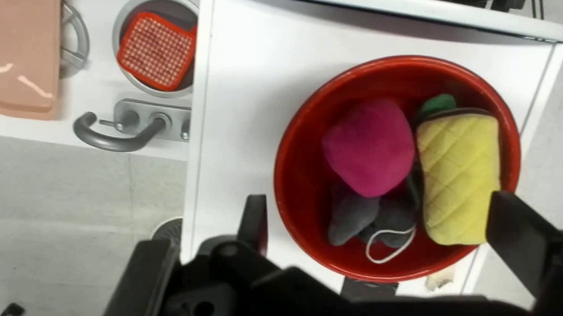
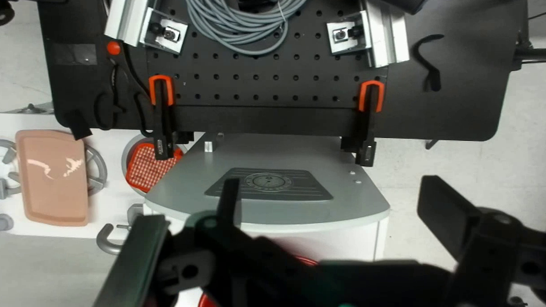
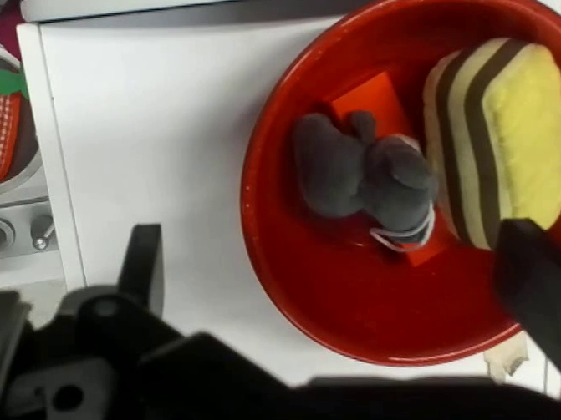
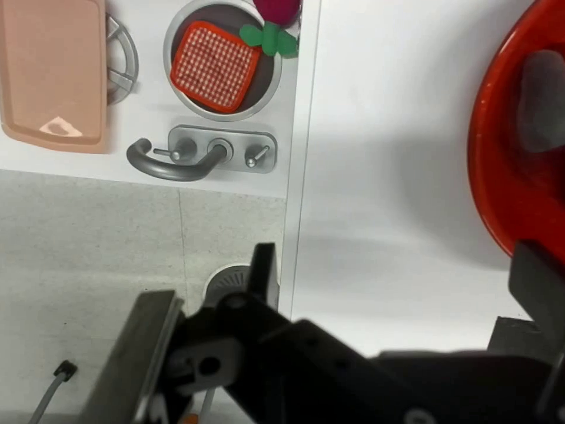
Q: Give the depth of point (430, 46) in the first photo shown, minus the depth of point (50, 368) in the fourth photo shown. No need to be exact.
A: -45 inches.
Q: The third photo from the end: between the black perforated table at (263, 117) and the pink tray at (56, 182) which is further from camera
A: The pink tray.
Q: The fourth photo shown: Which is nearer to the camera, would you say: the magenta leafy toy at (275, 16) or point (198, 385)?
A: Point (198, 385).
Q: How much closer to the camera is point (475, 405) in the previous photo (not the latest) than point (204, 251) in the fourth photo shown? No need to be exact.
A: 45 inches.
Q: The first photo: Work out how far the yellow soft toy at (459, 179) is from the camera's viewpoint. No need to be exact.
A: 9 inches.
